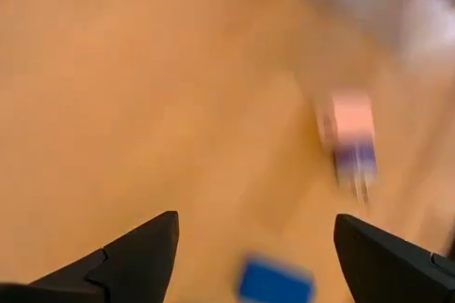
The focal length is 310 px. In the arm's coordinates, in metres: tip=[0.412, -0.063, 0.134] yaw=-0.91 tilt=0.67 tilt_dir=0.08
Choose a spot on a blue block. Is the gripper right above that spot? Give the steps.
Blue block: pixel (275, 287)
Going straight down, the gripper lands at: (169, 229)
Offset right in the picture: about 0.093 m
Offset up in the picture: about -0.048 m
Picture right, in the arm's axes = (cos(yaw), sin(yaw)) = (cos(-0.91), sin(-0.91)) = (0.614, -0.790)
Picture up, in the arm's axes = (-sin(yaw), cos(yaw)) = (0.790, 0.614)
Move = offset right * picture right + offset up * picture up = 0.093 * (0.614, -0.790) + (-0.048) * (0.790, 0.614) = (0.019, -0.103) m
Goal = tip + move = (0.412, -0.063) + (0.019, -0.103) = (0.431, -0.166) m
Length of the move = sqrt(0.019^2 + (-0.103)^2) = 0.105 m
Lined up (within 0.02 m)? 0.105 >= 0.02, so no
